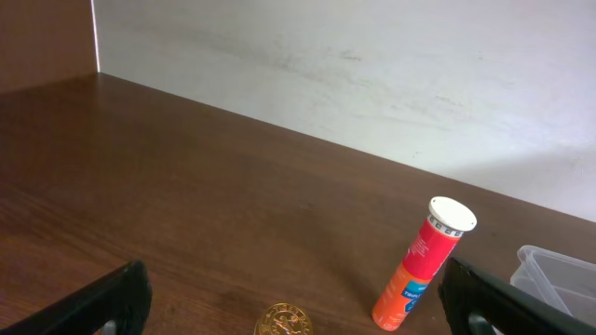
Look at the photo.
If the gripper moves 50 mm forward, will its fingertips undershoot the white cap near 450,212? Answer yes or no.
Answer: yes
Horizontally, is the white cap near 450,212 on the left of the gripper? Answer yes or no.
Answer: no
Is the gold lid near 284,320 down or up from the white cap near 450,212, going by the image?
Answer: down
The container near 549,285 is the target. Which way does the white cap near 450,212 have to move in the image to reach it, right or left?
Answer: right
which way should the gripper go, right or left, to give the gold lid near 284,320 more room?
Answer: right
